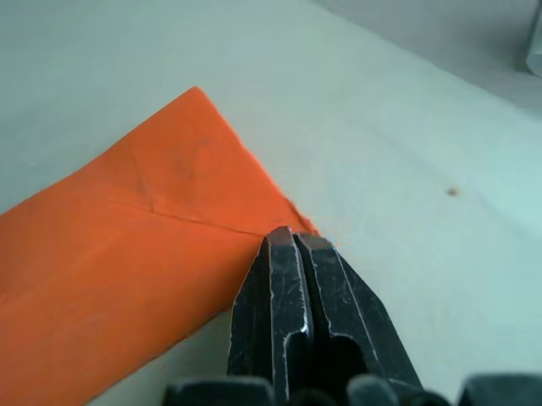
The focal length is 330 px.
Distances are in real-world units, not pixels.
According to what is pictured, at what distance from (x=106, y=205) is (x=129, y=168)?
17 mm

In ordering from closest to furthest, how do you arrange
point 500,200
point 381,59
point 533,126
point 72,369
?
1. point 72,369
2. point 500,200
3. point 533,126
4. point 381,59

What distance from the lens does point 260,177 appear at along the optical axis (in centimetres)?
11.9

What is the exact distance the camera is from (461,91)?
0.506 ft

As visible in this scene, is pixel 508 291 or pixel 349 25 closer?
pixel 508 291

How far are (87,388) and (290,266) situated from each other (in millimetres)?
65

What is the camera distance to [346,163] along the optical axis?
13.0cm

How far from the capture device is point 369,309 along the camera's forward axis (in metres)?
0.064

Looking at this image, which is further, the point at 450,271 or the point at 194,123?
the point at 194,123

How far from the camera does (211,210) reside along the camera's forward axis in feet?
0.368

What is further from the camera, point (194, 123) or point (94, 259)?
point (194, 123)

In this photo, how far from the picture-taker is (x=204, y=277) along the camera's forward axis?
10.1 cm

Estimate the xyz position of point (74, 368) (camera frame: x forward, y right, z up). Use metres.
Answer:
(0.087, -0.053, -0.045)

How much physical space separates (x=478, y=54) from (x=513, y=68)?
0.71 inches

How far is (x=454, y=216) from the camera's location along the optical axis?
115mm

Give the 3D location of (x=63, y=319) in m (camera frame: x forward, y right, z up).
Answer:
(0.094, -0.059, -0.034)

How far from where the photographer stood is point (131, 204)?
0.377 ft

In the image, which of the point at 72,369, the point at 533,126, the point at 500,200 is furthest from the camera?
the point at 533,126

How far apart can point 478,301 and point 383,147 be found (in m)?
0.066

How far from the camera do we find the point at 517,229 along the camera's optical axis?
112 mm

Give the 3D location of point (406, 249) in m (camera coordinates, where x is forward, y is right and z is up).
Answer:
(0.109, 0.045, -0.016)

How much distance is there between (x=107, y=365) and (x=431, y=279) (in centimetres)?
9.7

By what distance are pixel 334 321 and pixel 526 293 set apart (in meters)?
0.077
